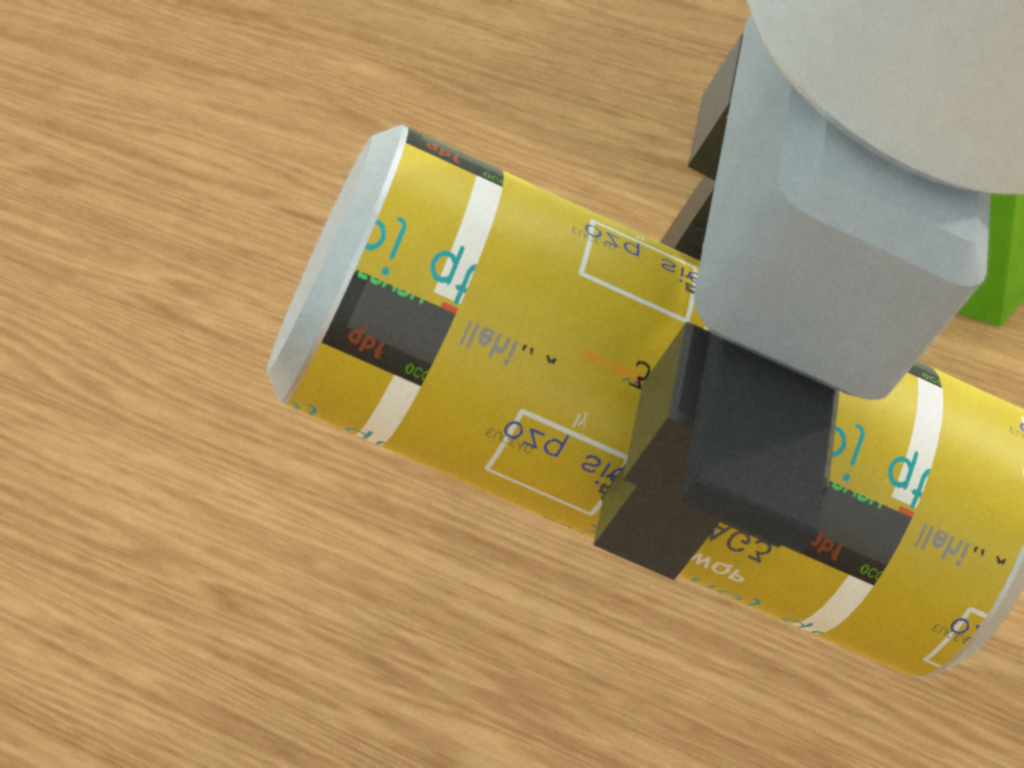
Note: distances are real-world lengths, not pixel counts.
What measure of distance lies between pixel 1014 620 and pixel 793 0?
1615mm

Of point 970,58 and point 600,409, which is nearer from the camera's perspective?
point 970,58

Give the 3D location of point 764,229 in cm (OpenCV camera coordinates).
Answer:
(3.6, -2.2, 31.9)

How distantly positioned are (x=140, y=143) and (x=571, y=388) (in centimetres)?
225.3

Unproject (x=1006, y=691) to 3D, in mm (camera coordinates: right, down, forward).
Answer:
(396, 246, 1798)

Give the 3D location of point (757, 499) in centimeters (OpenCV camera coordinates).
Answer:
(3.5, 1.6, 32.0)

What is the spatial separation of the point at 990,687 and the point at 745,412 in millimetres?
1532

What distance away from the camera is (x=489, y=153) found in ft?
8.29

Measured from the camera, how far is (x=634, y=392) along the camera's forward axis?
37.4 centimetres

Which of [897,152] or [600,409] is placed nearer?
[897,152]

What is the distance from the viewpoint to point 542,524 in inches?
78.17

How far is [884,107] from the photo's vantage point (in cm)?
31.3

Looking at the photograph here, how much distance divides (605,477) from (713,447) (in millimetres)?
58

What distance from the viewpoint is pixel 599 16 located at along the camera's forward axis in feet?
9.19

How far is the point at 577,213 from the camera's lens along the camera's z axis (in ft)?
1.27

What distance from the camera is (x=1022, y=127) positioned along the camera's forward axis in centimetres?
31.2

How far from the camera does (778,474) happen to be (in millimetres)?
325

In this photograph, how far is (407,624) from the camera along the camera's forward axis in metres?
1.88

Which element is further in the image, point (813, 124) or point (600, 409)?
point (600, 409)

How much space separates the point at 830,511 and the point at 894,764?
140.3 cm
